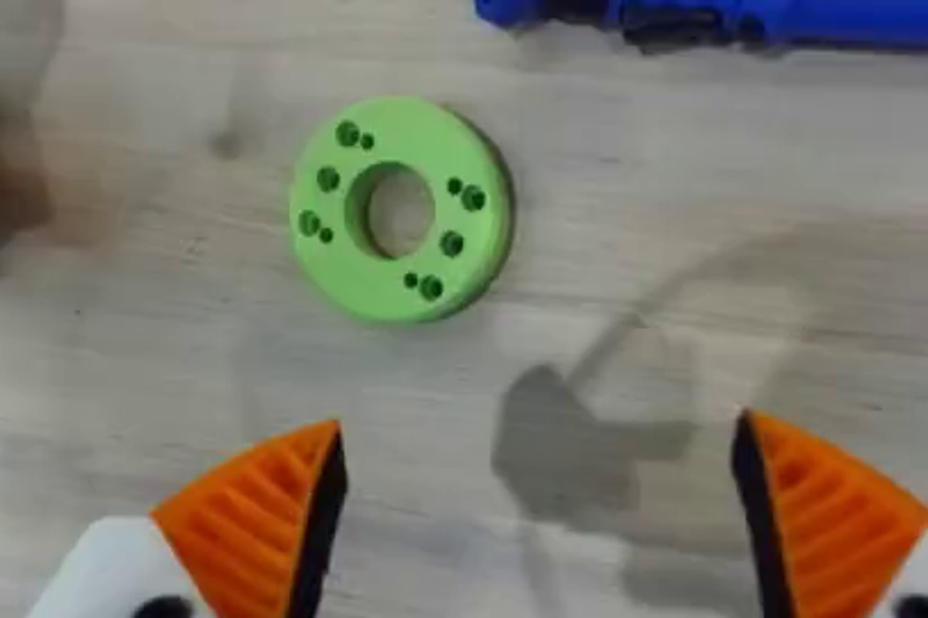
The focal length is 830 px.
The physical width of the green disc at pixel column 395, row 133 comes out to 90 mm.
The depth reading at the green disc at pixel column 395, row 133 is 323 mm.
